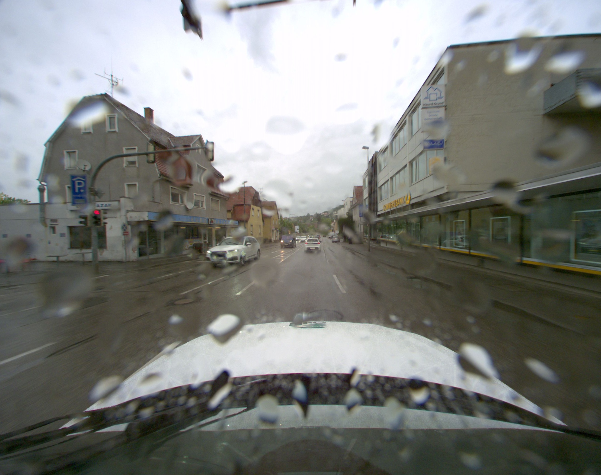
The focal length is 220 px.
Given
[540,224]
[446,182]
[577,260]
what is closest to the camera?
[577,260]

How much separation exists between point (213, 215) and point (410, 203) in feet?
69.6

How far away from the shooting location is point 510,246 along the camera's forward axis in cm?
778

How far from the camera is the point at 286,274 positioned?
943cm

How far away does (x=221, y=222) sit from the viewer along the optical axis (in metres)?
25.2

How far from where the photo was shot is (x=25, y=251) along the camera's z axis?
16.0 m

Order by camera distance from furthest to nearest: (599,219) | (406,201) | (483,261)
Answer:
(406,201), (483,261), (599,219)

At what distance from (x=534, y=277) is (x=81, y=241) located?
1080 inches

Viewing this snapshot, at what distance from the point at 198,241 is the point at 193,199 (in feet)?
13.7

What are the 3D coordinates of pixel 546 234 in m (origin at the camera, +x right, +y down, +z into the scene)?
(7.25, -0.06, 6.74)

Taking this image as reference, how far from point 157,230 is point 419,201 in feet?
64.7

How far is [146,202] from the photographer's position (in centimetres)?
1667

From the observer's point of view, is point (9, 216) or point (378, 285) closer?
point (378, 285)

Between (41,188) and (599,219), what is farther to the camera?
(41,188)

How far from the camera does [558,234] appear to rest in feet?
22.2

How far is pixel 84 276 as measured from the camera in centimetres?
1025

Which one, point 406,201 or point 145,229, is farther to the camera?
point 145,229

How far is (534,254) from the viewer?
276 inches

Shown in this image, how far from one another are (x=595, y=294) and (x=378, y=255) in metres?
13.0

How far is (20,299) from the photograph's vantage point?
6.44m

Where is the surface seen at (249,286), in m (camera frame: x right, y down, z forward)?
(-1.81, 1.62, 7.39)

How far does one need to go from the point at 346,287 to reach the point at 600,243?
602 cm

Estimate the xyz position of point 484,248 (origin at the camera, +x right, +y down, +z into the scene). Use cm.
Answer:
(833, 54, 1044)
